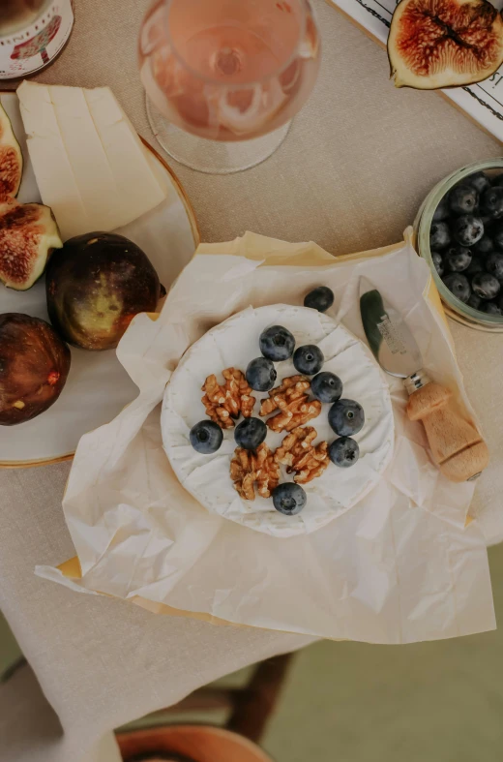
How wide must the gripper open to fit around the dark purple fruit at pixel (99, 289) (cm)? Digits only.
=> 5.4
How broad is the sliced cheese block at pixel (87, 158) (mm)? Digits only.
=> 55
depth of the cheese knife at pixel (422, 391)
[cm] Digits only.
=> 41.4
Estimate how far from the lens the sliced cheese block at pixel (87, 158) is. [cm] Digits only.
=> 41.2
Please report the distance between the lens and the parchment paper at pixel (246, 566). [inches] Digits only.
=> 16.1
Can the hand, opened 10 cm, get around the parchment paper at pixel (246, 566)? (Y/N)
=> N
